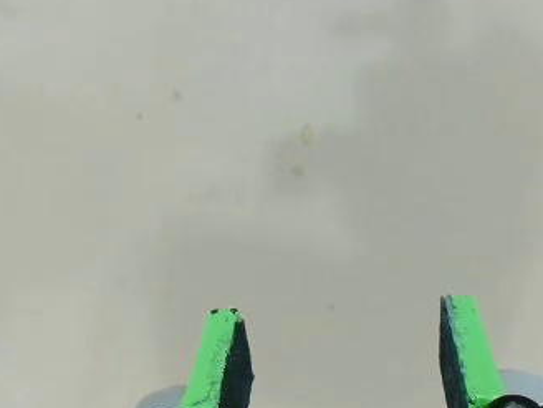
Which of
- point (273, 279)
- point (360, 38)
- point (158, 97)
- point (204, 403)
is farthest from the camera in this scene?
point (273, 279)

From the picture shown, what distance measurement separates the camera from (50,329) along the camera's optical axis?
1.307ft

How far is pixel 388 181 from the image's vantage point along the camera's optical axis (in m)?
0.341

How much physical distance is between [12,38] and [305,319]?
0.835ft

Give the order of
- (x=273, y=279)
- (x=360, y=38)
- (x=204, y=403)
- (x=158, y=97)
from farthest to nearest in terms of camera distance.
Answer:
(x=273, y=279) > (x=158, y=97) > (x=360, y=38) > (x=204, y=403)

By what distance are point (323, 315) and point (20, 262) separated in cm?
20.7

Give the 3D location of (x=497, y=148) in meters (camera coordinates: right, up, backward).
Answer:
(0.130, 0.032, -0.328)

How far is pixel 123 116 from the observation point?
34.8 cm

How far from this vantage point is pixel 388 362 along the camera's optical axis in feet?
1.236

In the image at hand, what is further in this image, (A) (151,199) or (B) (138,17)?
(A) (151,199)

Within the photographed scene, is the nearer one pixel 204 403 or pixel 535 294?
pixel 204 403

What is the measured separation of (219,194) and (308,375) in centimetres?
13.4

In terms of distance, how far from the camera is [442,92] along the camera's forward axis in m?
0.323

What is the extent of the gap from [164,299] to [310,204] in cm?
11.4

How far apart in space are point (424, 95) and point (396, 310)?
13.4cm

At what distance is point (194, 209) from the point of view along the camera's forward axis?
360 mm

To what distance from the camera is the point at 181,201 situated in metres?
0.359

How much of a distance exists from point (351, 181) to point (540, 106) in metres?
0.119

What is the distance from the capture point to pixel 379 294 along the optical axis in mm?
363

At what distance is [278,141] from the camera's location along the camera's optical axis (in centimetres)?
34.2

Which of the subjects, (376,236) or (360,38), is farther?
(376,236)

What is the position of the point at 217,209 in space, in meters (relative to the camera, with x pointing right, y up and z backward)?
(-0.032, -0.003, -0.358)

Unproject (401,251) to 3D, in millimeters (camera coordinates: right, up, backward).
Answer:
(78, -28, -353)
